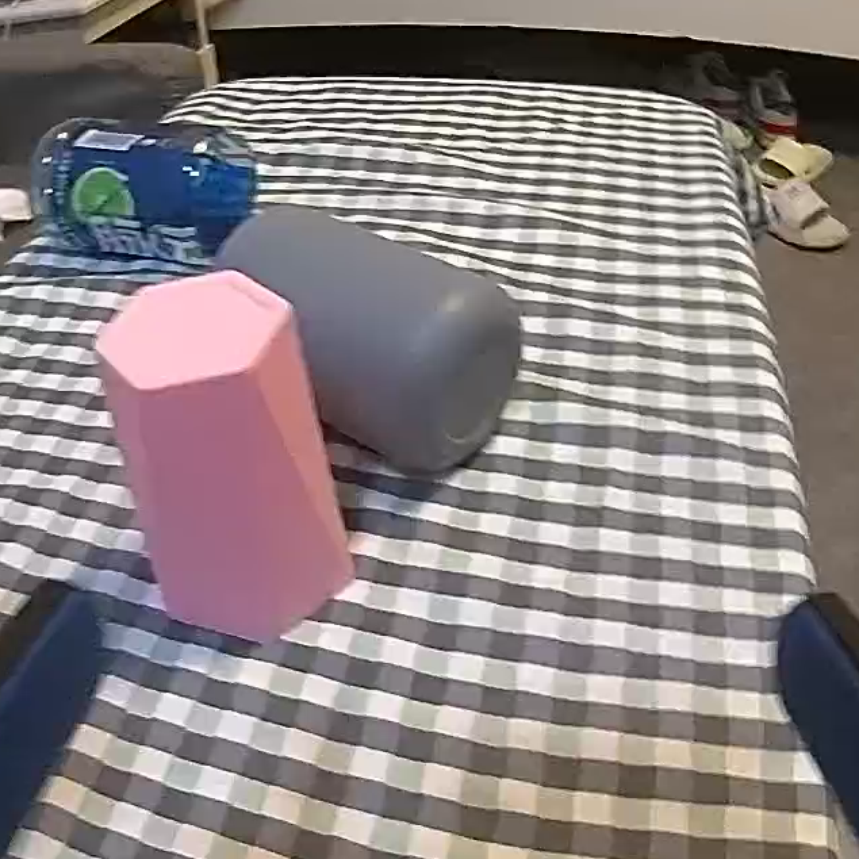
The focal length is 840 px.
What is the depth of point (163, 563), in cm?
23.2
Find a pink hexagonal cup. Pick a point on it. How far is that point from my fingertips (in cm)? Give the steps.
Where the fingertips would meet: at (447, 583), depth: about 12.9 cm
Pink hexagonal cup: at (206, 369), depth: about 19.6 cm
Ahead = object depth - fingertip depth = 19.6 - 12.9 = 6.7 cm
Right of the fingertips: about -5.8 cm
Down from the fingertips: about -3.3 cm
Distance = sqrt(ahead^2 + right^2 + down^2) = sqrt(6.7^2 + (-5.8)^2 + (-3.3)^2) = 9.5 cm
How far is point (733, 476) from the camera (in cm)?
28.6
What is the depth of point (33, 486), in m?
0.292
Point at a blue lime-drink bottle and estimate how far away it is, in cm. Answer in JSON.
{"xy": [153, 192], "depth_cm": 37.8}
